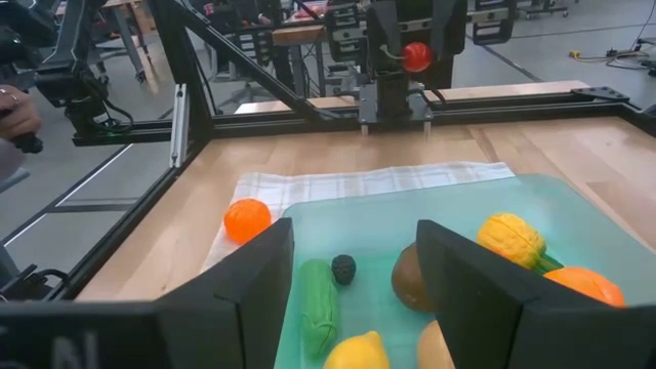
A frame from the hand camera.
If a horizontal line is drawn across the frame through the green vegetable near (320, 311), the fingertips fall above it.
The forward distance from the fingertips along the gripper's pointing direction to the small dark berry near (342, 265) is 16.1 centimetres.
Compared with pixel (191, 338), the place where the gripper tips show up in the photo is higher.
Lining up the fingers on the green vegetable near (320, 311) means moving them 1.6 centimetres to the left and 12.8 centimetres down.
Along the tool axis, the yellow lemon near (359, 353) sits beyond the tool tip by 6.3 centimetres.
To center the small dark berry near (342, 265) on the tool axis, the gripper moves 0.4 centimetres to the right and 12.2 centimetres down.
